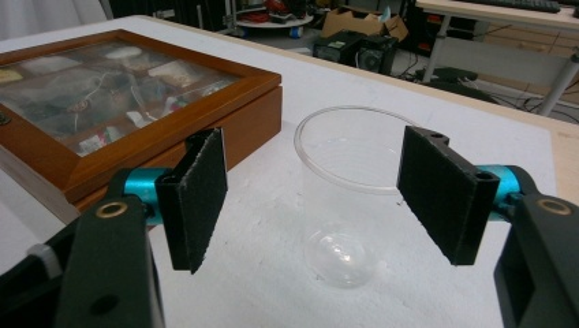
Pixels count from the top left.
the cup size along longest axis: 11 cm
farthest of the cup and the wooden box at <109, 93>: the wooden box
the cup breadth: 4 cm
